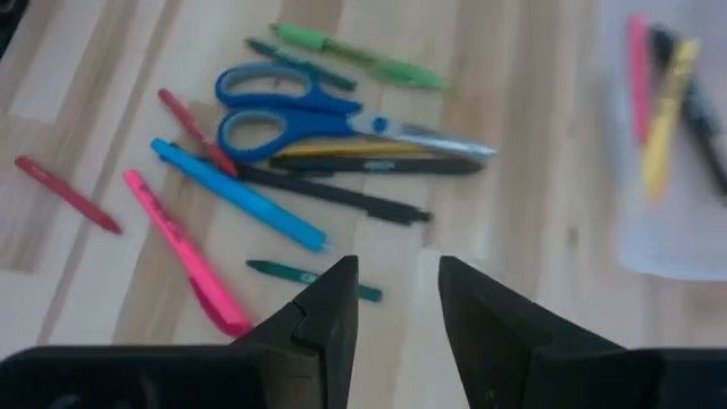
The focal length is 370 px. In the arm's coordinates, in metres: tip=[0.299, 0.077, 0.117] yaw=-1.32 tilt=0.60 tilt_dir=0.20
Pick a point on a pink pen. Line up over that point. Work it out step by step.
Pink pen: at (223, 310)
Where the gripper would land: (374, 285)
Gap right in the image ≈ -0.091 m
Gap up in the image ≈ -0.016 m
Image right, in the arm's axes = (cos(yaw), sin(yaw)) = (cos(-1.32), sin(-1.32)) = (0.248, -0.969)
Image up, in the arm's axes = (-sin(yaw), cos(yaw)) = (0.969, 0.248)
Move = gap right × image right + gap up × image up = -0.091 × (0.248, -0.969) + (-0.016) × (0.969, 0.248) = (-0.038, 0.084) m
New position = tip + move = (0.299, 0.077) + (-0.038, 0.084) = (0.261, 0.161) m
Distance to move = √((-0.038)² + 0.084²) = 0.092 m
Lined up before the move (within 0.02 m)? 0.092 ≥ 0.02, so no
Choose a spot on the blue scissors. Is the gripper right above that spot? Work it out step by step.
Blue scissors: at (314, 114)
Where the gripper would land: (374, 285)
Gap right in the image ≈ -0.041 m
Gap up in the image ≈ 0.114 m
Image right, in the arm's axes = (cos(yaw), sin(yaw)) = (cos(-1.32), sin(-1.32)) = (0.248, -0.969)
Image up, in the arm's axes = (-sin(yaw), cos(yaw)) = (0.969, 0.248)
Move = gap right × image right + gap up × image up = -0.041 × (0.248, -0.969) + 0.114 × (0.969, 0.248) = (0.100, 0.068) m
New position = tip + move = (0.299, 0.077) + (0.100, 0.068) = (0.399, 0.145) m
Distance to move = √(0.100² + 0.068²) = 0.121 m
Lined up (within 0.02 m)? 0.121 ≥ 0.02, so no
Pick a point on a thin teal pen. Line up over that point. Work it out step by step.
Thin teal pen: at (278, 270)
Where the gripper would land: (374, 285)
Gap right in the image ≈ -0.061 m
Gap up in the image ≈ 0.009 m
Image right, in the arm's axes = (cos(yaw), sin(yaw)) = (cos(-1.32), sin(-1.32)) = (0.248, -0.969)
Image up, in the arm's axes = (-sin(yaw), cos(yaw)) = (0.969, 0.248)
Move = gap right × image right + gap up × image up = -0.061 × (0.248, -0.969) + 0.009 × (0.969, 0.248) = (-0.006, 0.061) m
New position = tip + move = (0.299, 0.077) + (-0.006, 0.061) = (0.293, 0.138) m
Distance to move = √((-0.006)² + 0.061²) = 0.061 m
Lined up before the move (within 0.02 m)? 0.061 ≥ 0.02, so no
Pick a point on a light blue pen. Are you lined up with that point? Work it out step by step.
Light blue pen: at (210, 177)
Where the gripper would land: (374, 285)
Gap right in the image ≈ -0.105 m
Gap up in the image ≈ 0.066 m
Image right, in the arm's axes = (cos(yaw), sin(yaw)) = (cos(-1.32), sin(-1.32)) = (0.248, -0.969)
Image up, in the arm's axes = (-sin(yaw), cos(yaw)) = (0.969, 0.248)
Move = gap right × image right + gap up × image up = -0.105 × (0.248, -0.969) + 0.066 × (0.969, 0.248) = (0.038, 0.118) m
New position = tip + move = (0.299, 0.077) + (0.038, 0.118) = (0.337, 0.195) m
Distance to move = √(0.038² + 0.118²) = 0.124 m
Lined up (within 0.02 m)? 0.124 ≥ 0.02, so no
